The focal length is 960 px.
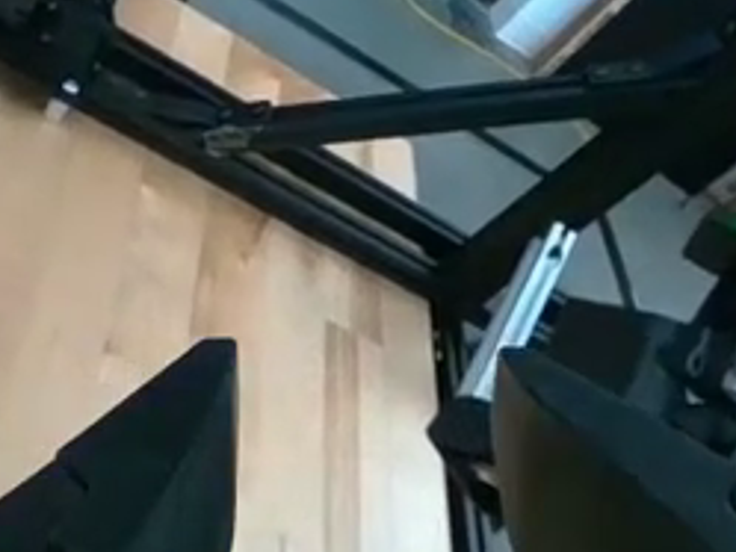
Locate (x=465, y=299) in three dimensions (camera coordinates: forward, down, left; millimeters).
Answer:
(734, 17, -71)

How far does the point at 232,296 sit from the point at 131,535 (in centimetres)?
56.2

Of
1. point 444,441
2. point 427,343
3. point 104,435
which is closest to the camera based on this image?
point 104,435

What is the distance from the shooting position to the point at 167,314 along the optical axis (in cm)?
57.0

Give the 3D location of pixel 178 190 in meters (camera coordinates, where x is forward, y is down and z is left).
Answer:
(0.648, -0.059, 0.131)

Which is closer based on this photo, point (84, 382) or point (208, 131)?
point (84, 382)

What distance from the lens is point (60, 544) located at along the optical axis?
0.061m

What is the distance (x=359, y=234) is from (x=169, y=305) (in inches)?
7.37

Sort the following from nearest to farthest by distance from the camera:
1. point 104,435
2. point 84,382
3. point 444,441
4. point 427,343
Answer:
1. point 104,435
2. point 444,441
3. point 84,382
4. point 427,343

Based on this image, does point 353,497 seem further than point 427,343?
No

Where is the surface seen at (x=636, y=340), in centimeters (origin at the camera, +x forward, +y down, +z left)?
(36.2, 2.3, -9.6)

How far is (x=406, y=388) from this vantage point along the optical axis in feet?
2.254

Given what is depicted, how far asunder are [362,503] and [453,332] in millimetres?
187

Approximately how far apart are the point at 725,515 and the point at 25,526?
49 mm

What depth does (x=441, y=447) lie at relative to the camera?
394mm

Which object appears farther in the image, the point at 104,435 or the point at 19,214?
the point at 19,214

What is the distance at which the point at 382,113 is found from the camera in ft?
1.905

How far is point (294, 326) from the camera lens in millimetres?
645

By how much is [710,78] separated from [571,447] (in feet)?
1.612

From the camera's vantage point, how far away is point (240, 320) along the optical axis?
611 millimetres

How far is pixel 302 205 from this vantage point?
2.284ft

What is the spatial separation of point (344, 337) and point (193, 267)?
12.5 centimetres

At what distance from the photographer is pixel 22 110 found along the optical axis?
0.588 m
